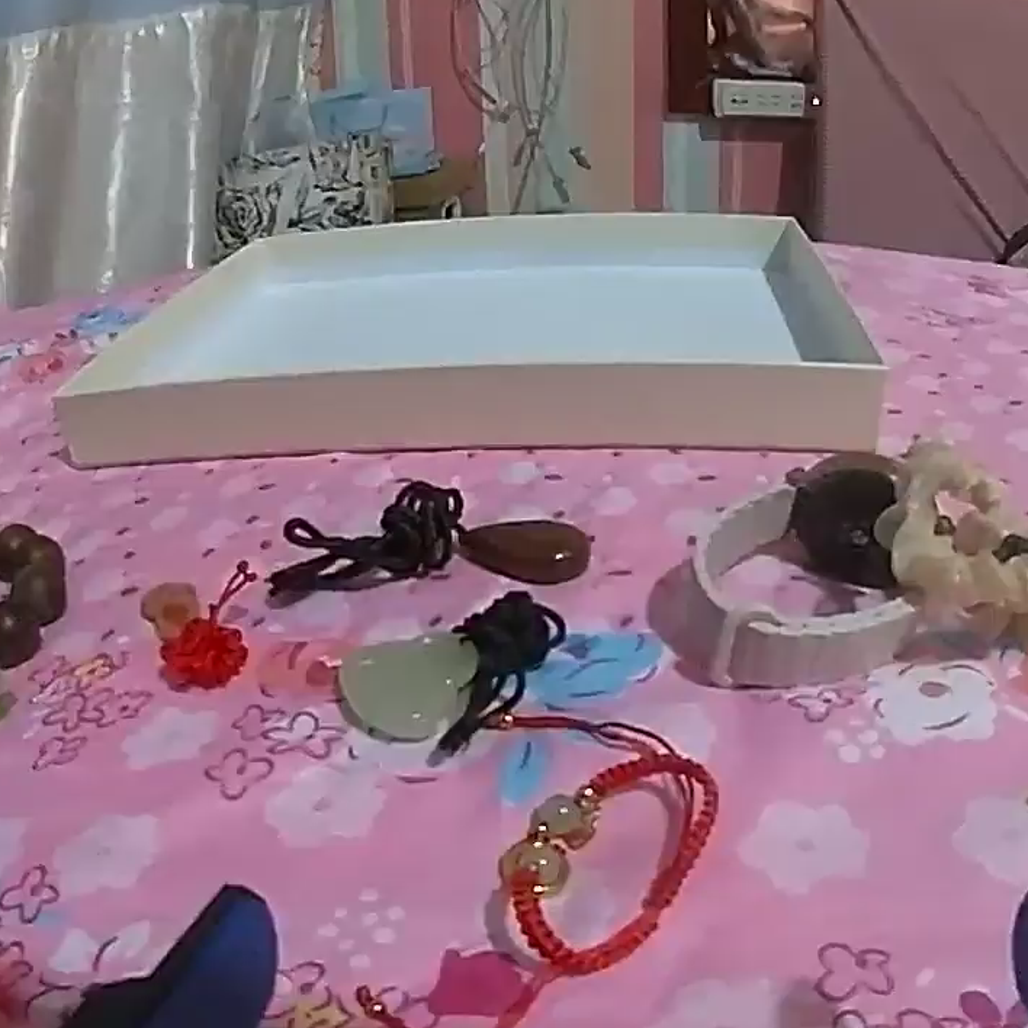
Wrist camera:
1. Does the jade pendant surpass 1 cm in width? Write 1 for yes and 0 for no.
1
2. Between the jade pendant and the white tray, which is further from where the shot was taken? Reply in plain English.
It's the white tray.
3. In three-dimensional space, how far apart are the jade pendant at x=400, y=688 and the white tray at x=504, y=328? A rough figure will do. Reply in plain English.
Roughly 26 cm in a straight line.
